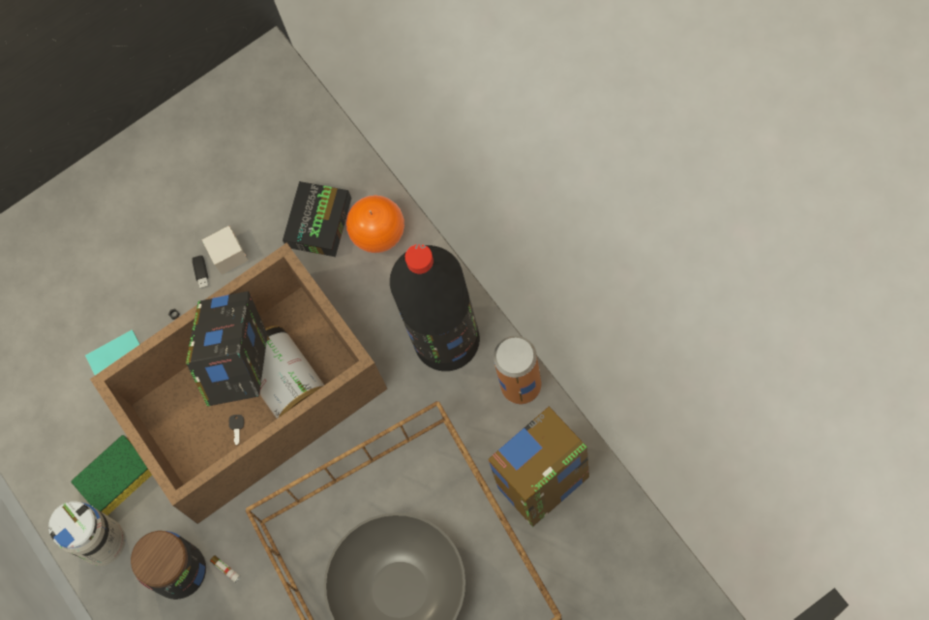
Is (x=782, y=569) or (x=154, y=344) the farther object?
(x=782, y=569)

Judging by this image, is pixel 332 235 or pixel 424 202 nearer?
pixel 332 235

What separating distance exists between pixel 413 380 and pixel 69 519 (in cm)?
46.8

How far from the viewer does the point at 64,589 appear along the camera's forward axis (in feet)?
8.633

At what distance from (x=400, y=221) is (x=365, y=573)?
0.461 meters

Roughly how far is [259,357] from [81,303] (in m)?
0.328

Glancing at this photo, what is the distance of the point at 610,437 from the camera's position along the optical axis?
103.48 inches

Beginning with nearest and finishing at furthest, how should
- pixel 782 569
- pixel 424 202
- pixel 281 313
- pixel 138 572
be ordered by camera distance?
pixel 138 572, pixel 281 313, pixel 782 569, pixel 424 202

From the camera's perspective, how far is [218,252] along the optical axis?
6.760 feet

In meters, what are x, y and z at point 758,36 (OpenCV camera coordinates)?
(0.542, -0.504, 2.844)

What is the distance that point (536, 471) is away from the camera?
1.799 m

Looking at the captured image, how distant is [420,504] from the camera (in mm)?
1967

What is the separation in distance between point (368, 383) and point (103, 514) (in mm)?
367

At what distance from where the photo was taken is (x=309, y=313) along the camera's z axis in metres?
2.061

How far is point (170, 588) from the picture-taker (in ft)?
6.174

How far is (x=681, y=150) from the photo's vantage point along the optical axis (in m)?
2.785

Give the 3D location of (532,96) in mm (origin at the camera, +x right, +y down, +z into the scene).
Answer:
(126, -394, 2847)
